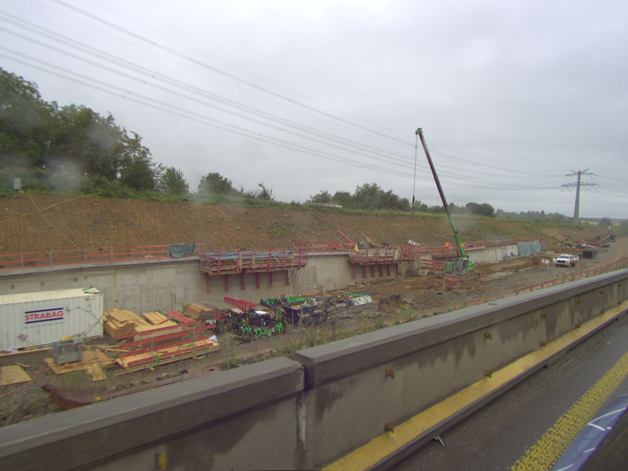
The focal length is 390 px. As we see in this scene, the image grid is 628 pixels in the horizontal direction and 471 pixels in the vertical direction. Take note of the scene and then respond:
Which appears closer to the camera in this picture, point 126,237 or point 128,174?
point 126,237

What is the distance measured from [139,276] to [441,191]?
33971mm

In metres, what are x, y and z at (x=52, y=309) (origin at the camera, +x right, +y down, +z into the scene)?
(-14.50, 3.95, 20.72)

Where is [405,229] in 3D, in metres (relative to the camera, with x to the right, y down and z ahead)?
(15.55, -0.99, 68.02)

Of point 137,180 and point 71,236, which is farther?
point 137,180

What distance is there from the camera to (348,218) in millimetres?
62112

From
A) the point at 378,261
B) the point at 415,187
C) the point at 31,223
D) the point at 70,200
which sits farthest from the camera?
the point at 378,261

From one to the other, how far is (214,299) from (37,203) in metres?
20.0

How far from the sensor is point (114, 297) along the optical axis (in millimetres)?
29681

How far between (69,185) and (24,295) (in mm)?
21607

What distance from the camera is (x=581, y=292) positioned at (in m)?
5.68

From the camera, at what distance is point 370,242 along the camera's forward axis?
56719 mm

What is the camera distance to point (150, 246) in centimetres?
3140

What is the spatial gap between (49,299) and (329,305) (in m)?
17.1

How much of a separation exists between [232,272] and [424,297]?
57.5ft

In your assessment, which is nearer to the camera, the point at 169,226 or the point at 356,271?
the point at 169,226

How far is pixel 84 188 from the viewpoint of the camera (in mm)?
39634

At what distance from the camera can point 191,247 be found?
3381 centimetres

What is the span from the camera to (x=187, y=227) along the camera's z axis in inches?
1597

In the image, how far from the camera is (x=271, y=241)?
1770 inches

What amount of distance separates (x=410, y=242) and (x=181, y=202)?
36531 millimetres

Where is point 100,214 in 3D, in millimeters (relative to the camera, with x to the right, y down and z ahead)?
(-20893, -1989, 36835)

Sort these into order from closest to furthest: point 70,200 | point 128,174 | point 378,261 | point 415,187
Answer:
point 70,200 → point 415,187 → point 378,261 → point 128,174
